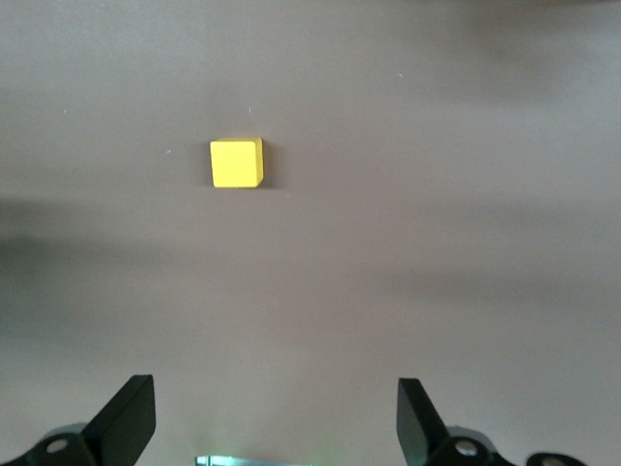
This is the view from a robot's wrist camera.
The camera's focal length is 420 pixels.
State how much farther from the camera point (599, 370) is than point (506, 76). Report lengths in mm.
About 110 mm.
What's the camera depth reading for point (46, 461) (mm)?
About 99 mm.
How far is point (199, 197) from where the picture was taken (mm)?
About 516 mm.
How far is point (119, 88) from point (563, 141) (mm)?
About 517 mm.
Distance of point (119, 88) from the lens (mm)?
About 479 mm.
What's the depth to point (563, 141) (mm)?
About 473 mm.
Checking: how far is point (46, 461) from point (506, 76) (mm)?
About 507 mm.
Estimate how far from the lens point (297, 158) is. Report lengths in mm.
About 495 mm.
